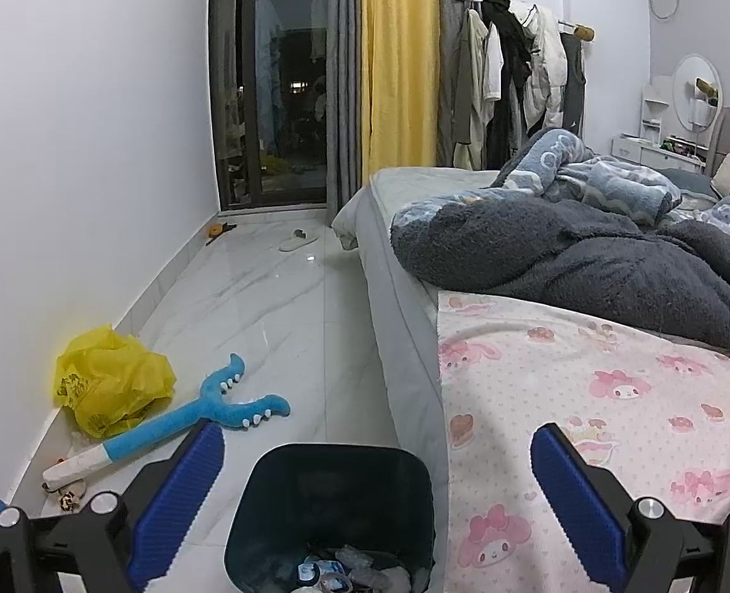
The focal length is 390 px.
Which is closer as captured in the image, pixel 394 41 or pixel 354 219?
pixel 354 219

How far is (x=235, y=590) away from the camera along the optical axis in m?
0.493

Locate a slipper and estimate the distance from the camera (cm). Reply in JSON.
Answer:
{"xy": [297, 240], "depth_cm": 198.9}

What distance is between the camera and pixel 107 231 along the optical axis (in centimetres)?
105.8

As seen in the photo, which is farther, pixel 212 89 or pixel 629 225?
pixel 212 89

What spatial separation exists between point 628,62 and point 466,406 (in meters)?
2.916

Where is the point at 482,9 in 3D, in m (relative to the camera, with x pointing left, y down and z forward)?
(-0.603, -1.536, 1.558)

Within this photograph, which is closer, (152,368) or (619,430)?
(619,430)

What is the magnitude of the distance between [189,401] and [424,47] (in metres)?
1.994

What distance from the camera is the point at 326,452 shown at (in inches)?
18.38

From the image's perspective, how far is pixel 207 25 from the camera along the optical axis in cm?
178.3

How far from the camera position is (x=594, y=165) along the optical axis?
685 millimetres

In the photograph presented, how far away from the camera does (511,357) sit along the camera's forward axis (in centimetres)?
36.3

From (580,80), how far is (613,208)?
1.643 meters

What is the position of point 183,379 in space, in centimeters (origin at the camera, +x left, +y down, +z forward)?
(52.7, 23.6, 101.4)

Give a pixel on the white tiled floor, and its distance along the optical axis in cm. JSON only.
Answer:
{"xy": [265, 301], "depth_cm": 142.1}

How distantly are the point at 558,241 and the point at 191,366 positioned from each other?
1027mm

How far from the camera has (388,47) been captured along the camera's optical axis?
173.4 cm

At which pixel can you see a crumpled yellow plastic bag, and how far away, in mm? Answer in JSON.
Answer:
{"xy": [110, 379], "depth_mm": 781}

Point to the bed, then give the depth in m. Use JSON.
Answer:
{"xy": [597, 376], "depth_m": 0.318}

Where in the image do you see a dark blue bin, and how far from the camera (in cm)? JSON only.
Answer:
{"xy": [337, 534], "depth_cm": 56.2}

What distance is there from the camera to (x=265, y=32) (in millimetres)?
1967
